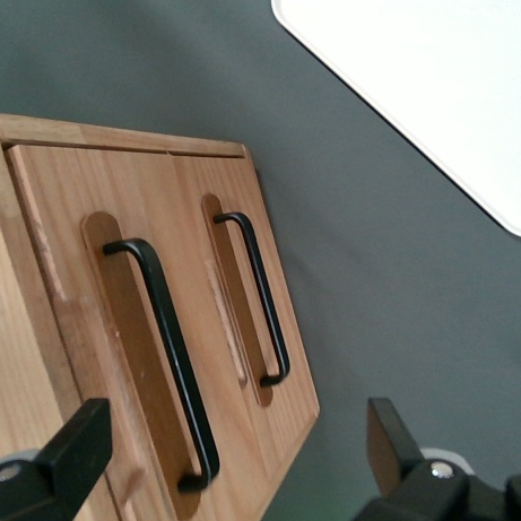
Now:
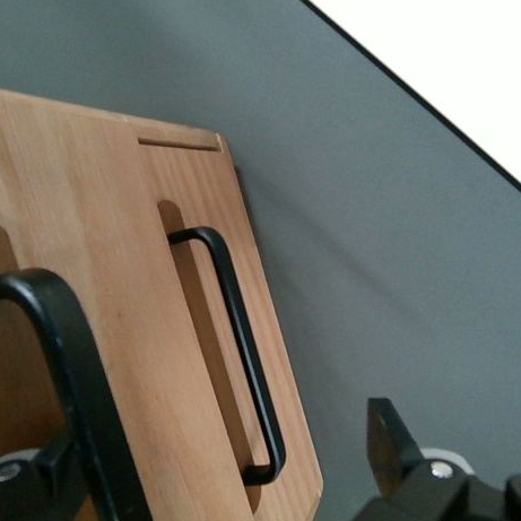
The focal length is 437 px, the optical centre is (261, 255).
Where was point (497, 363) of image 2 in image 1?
[444, 313]
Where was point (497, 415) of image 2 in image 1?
[444, 351]
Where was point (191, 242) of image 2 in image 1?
[227, 222]
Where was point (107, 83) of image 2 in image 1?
[158, 103]
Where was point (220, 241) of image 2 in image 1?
[248, 221]
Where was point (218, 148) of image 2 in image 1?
[243, 156]
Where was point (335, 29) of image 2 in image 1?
[329, 70]
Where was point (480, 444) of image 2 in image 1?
[433, 373]
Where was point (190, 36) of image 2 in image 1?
[222, 71]
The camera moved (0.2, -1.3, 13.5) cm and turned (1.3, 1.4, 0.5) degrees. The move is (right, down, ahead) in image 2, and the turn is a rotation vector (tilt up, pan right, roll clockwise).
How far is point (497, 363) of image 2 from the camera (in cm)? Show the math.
Match in image 1: (444, 313)
Lens distortion: small
Without the rotation = (444, 313) rotated by (-1.3, -1.4, -0.5) degrees = (433, 321)
Disparity in x = 433 - 497 = -64 px
Pixels from centre = 433 - 261 = 172 px
Depth = (focal length · move right - pixels from centre · move ahead) / disparity = (437 · 0.2 - 172 · 13.5) / (-64) = (87.4 - 2322) / (-64) = -2234.6 / (-64) = 34.9 cm
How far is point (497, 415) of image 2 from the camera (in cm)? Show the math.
Match in image 1: (444, 351)
Lens distortion: small
Without the rotation = (444, 351) rotated by (-1.3, -1.4, -0.5) degrees = (433, 359)
Disparity in x = 433 - 497 = -64 px
Pixels from centre = 433 - 261 = 172 px
Depth = (focal length · move right - pixels from centre · move ahead) / disparity = (437 · 0.2 - 172 · 13.5) / (-64) = (87.4 - 2322) / (-64) = -2234.6 / (-64) = 34.9 cm
